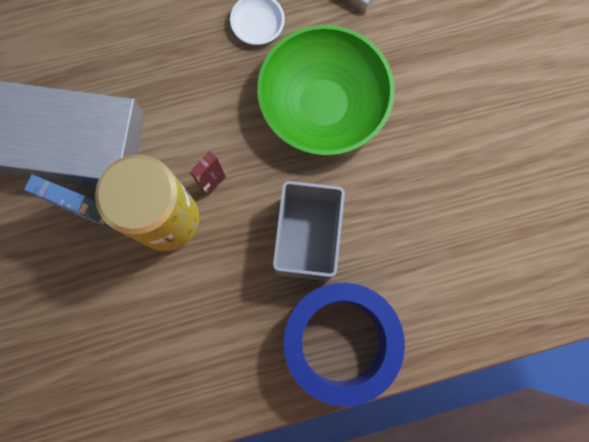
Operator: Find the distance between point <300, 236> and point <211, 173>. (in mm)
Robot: 111 mm
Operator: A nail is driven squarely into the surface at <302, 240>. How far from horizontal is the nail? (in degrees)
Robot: 90°
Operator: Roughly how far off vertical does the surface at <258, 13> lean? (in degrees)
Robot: 90°
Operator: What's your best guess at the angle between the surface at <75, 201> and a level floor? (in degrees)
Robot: 1°
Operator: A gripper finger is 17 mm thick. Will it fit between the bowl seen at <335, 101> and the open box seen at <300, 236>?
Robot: yes
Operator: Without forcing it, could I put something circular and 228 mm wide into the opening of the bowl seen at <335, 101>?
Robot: no
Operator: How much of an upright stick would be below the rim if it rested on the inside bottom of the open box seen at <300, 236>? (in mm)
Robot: 57 mm
